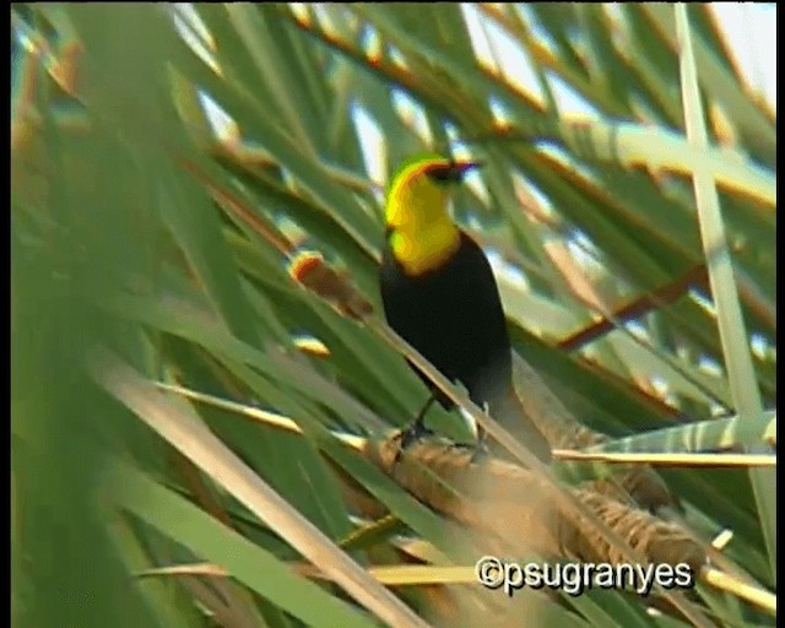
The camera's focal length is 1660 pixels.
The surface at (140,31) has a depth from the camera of 49.3 centimetres.
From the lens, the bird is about 96.7 centimetres away.
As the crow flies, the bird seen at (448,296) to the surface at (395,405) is 11.5 centimetres.
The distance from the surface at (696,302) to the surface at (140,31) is 49.1 centimetres.
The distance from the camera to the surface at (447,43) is 89.8 centimetres.
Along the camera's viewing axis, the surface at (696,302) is 91.4 centimetres out.
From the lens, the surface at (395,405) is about 87.3 centimetres away.
